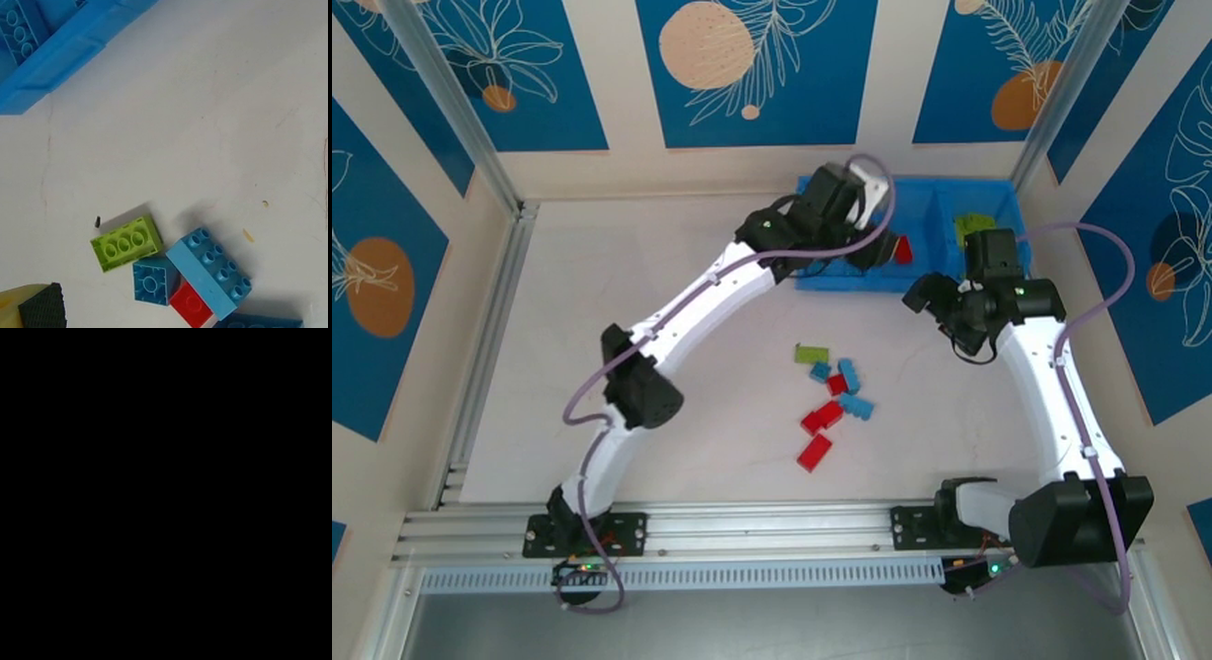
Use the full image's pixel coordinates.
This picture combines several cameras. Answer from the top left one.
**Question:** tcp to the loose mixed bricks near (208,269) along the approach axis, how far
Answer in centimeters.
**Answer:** 15.2 centimeters

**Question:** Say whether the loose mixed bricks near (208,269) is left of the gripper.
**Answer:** Yes

